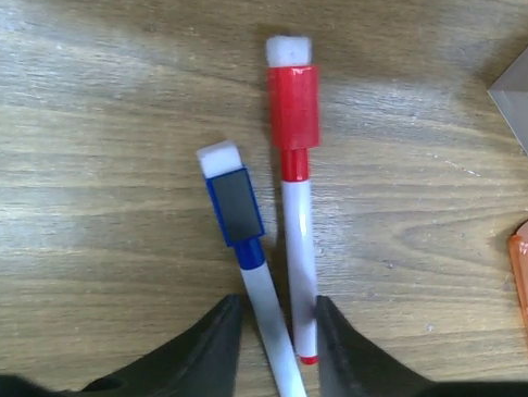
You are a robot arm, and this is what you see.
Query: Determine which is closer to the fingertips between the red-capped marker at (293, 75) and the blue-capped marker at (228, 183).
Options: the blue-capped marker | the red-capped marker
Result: the blue-capped marker
